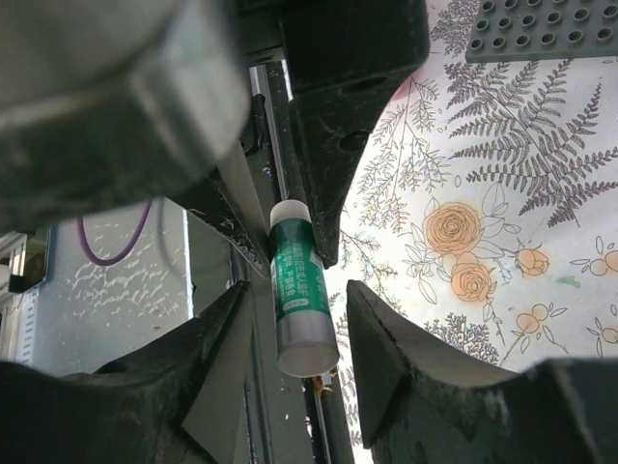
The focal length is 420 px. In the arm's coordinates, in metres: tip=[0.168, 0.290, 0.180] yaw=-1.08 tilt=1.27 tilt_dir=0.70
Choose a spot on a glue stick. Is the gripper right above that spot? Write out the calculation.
Glue stick: pixel (306, 333)
Where the gripper would land: (446, 332)
Offset right in the picture ~ 0.012 m (measured in the arm's xy plane; from this camera angle, the point appears left of the landing spot)
Offset up in the picture ~ -0.018 m
Picture right, in the arm's axes = (cos(yaw), sin(yaw)) = (cos(-1.08), sin(-1.08)) = (0.471, -0.882)
Picture up, in the arm's axes = (-sin(yaw), cos(yaw)) = (0.882, 0.471)
Move = offset right * picture right + offset up * picture up = 0.012 * (0.471, -0.882) + (-0.018) * (0.882, 0.471) = (-0.010, -0.019) m
Goal = tip + move = (0.168, 0.290) + (-0.010, -0.019) = (0.158, 0.271) m
Distance to move = sqrt((-0.010)**2 + (-0.019)**2) = 0.021 m
Lined up (within 0.02 m)? 0.021 >= 0.02, so no
